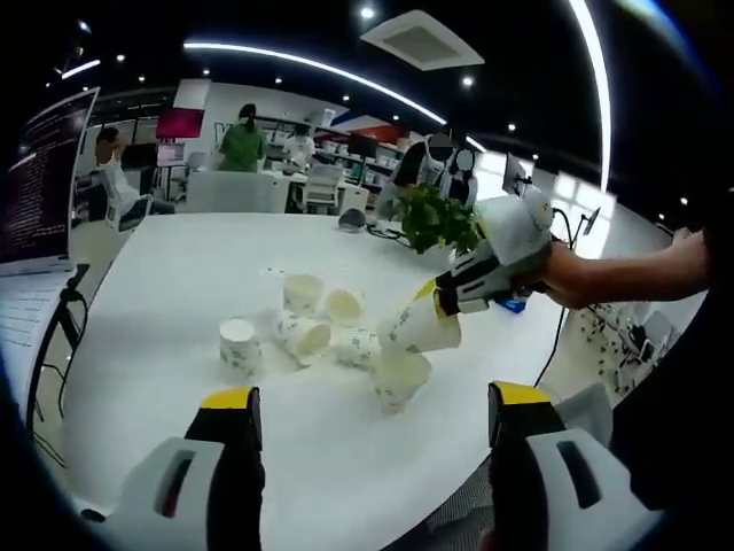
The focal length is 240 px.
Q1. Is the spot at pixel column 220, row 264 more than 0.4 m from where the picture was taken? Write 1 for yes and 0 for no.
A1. 1

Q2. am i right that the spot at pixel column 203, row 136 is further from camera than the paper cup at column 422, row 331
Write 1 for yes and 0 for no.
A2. 1

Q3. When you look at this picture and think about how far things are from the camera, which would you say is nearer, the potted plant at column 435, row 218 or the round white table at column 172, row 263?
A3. The round white table

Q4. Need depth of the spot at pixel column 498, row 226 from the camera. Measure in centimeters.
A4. 20.6 cm

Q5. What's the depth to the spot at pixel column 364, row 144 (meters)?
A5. 3.293 m

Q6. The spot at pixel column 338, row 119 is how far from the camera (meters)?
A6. 4.282 m

